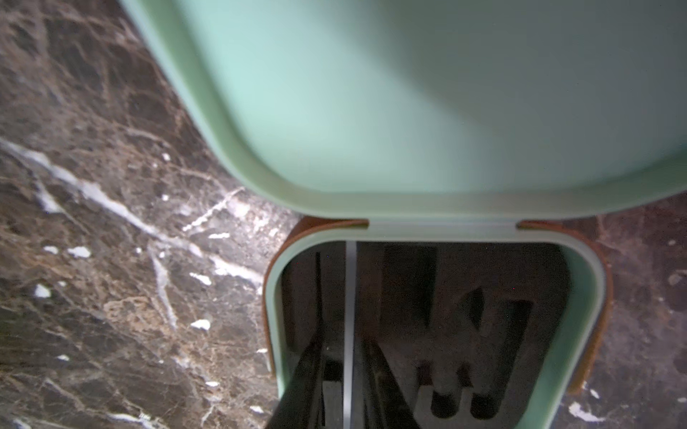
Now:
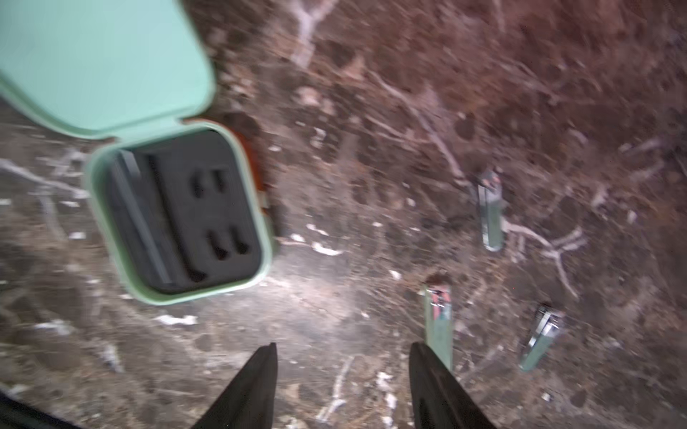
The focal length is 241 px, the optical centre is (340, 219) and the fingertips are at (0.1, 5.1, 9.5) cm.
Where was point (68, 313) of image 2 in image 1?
[161, 410]
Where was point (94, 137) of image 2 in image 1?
[318, 212]
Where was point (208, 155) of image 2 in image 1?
[515, 278]
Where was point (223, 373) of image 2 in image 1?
out of view
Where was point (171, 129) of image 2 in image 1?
[482, 231]
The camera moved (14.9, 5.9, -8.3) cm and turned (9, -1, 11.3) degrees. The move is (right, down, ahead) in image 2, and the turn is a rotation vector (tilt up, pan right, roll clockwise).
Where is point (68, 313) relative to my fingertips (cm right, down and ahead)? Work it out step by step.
In image 1: (161, 410)
Lens distortion: small
Without the rotation = (161, 410) rotated by (-9, 1, -11.3) degrees = (189, 517)
Parallax in y = 517 - 313 = 204 px
Pixels from centre = 517 - 219 = 298 px
Depth = (focal length * move down - pixels from centre * move ahead) / parallax = (241 * 5.9 - 298 * (-8.3)) / 204 = (1421.9 - (-2473.4)) / 204 = 3895.3 / 204 = 19.1 cm
Right of the camera ~ -21.6 cm
Down from the camera ~ 7.0 cm
From the fingertips = (right, down, depth) - fingertips = (-21.6, 7.0, 19.1) - (0.1, 5.1, 9.5) = (-21.7, 1.9, 9.6) cm
Is that point where the fingertips would close? no
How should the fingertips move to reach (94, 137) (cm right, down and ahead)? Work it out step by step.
In image 1: (318, 212)
Lens distortion: small
Without the rotation = (318, 212) rotated by (-9, 1, -11.3) degrees = (325, 254)
Parallax in x = 325 - 94 = 231 px
Pixels from centre = 325 - 340 = -15 px
Depth = (focal length * move right - pixels from centre * move ahead) / parallax = (241 * 14.9 - (-15) * (-8.3)) / 231 = (3590.9 - 124.5) / 231 = 3466.4 / 231 = 15.0 cm
Right of the camera ~ -15.3 cm
Down from the camera ~ -4.8 cm
From the fingertips = (right, down, depth) - fingertips = (-15.3, -4.8, 15.0) - (0.1, 5.1, 9.5) = (-15.4, -9.9, 5.5) cm
Is that point where the fingertips would close? no
